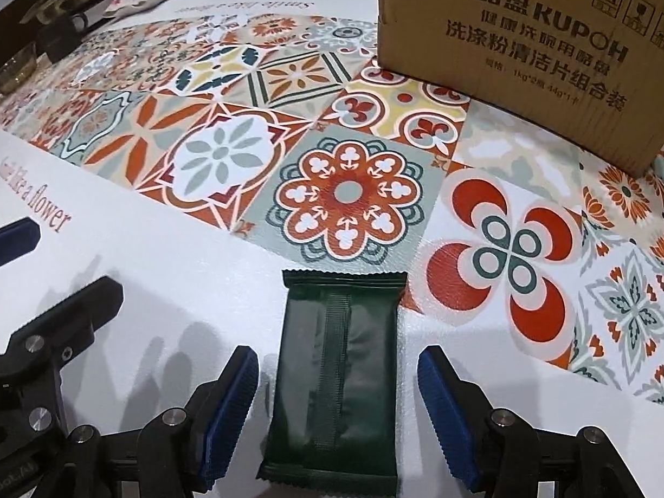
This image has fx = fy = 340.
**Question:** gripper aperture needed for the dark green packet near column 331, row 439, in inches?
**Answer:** 1.8 inches

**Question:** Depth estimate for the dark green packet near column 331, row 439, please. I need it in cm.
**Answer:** 11.2 centimeters

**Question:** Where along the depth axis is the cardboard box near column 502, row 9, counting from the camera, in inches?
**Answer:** 5.6 inches

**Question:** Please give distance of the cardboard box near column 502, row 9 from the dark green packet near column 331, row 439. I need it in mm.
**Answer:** 247 millimeters

